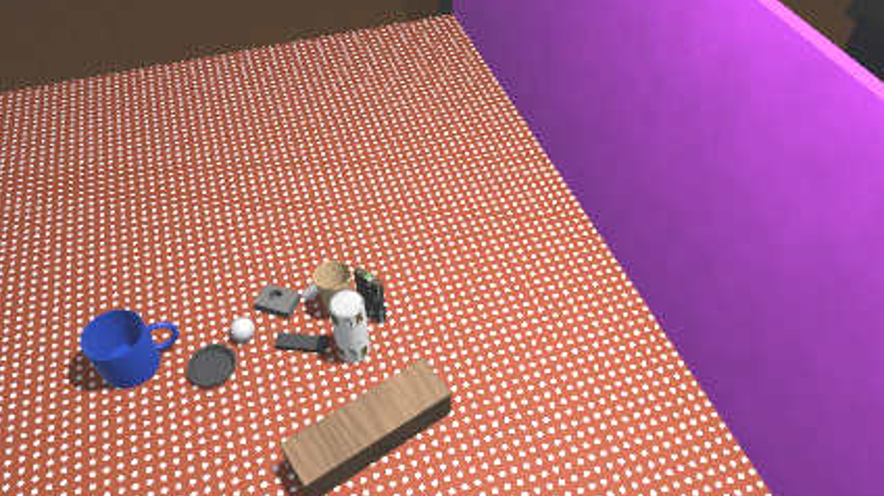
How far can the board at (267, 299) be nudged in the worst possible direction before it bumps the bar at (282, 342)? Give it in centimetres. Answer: 3 centimeters
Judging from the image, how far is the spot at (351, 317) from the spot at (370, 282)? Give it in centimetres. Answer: 9 centimeters
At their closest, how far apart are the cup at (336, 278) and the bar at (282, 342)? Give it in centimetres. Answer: 4 centimeters
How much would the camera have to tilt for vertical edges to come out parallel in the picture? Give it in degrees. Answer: 49 degrees
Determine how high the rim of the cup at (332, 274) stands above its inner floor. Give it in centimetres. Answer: 9 centimeters
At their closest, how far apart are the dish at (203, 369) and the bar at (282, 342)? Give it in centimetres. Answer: 6 centimeters
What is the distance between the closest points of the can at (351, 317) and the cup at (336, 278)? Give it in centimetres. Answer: 3 centimeters
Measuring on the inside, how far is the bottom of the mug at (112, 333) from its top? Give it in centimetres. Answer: 9 centimeters
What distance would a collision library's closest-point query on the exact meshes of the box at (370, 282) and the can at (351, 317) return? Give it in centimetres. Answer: 4 centimeters
